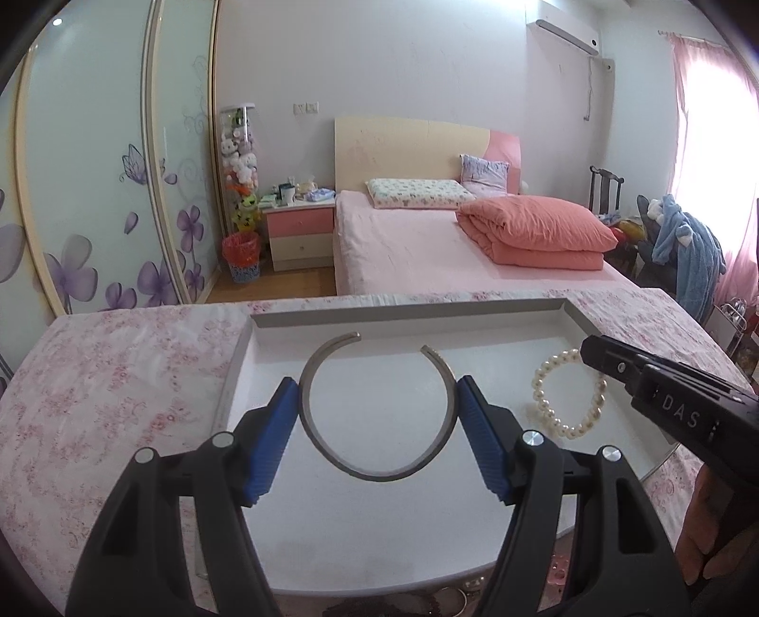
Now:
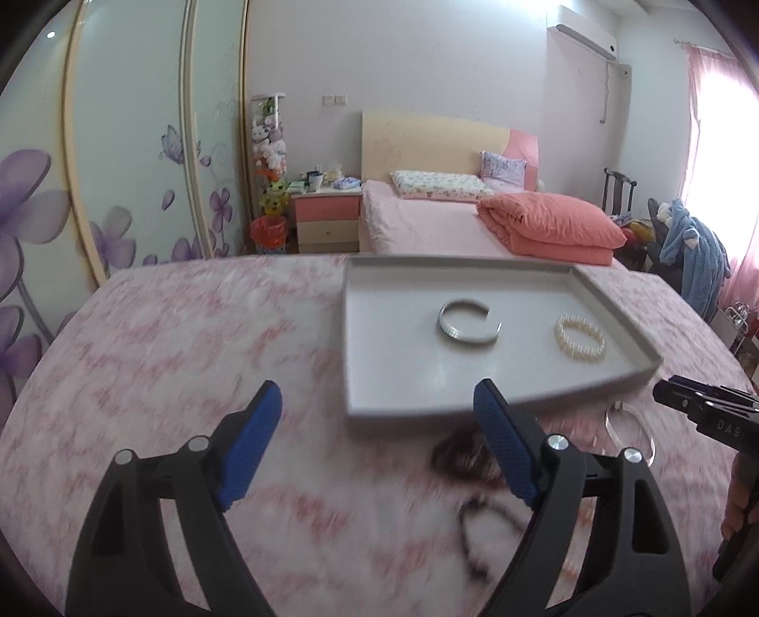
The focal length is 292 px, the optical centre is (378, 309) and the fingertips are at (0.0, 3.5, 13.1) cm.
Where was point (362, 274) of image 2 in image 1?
[270, 334]
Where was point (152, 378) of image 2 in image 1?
[63, 460]
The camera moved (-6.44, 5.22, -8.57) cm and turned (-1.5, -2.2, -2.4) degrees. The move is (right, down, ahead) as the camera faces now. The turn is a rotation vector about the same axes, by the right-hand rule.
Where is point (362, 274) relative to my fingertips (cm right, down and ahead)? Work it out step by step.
In image 1: (270, 334)
Lens distortion: small
With the camera's turn undone = (270, 334) rotated by (1.5, 2.2, 2.4) degrees = (282, 322)
Shift in x = 282 - 362 = -80 px
Pixels from centre = 282 - 378 = -96 px
Depth = (focal length × move right - pixels from centre × move ahead) / shift = (292 × (-6.44) - (-96) × (-8.57)) / (-80) = (-1880.48 - 822.72) / (-80) = -2703.2 / (-80) = 33.8 cm
Right of the camera ≈ -1.9 cm
Down from the camera ≈ -4.2 cm
From the fingertips = (right, down, depth) - fingertips = (-1.9, -4.2, 33.8) - (0.0, 3.5, 13.1) = (-1.9, -7.7, 20.7) cm
If I closed now, would that point be between the fingertips? no
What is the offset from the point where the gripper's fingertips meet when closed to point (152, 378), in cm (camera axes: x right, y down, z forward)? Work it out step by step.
In image 1: (63, 460)
Lens distortion: too large to triangulate
Depth by eye ≈ 20.2 cm
Right of the camera ≈ -20.6 cm
Down from the camera ≈ 6.3 cm
From the fingertips = (right, down, depth) - fingertips = (-20.6, 6.3, 20.2) - (0.0, 3.5, 13.1) = (-20.6, 2.8, 7.1) cm
If I closed now, would that point be between the fingertips? no
